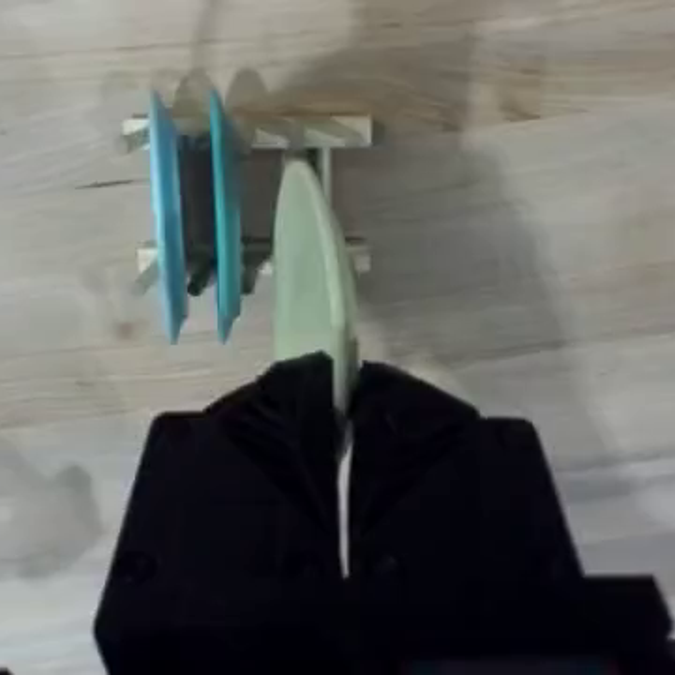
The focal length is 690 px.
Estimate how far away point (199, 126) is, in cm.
35.4
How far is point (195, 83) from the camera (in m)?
0.355
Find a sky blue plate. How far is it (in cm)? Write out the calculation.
Location: (165, 143)
Endpoints: (161, 101), (175, 341)
Size in the image = sqrt((175 - 161)^2 + (341 - 101)^2) = 240 px
Real size ≈ 9.9 cm
Depth = focal length * real size / size in the image = 690 * 9.9 / 240 = 28.5 cm
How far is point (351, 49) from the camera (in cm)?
35.2
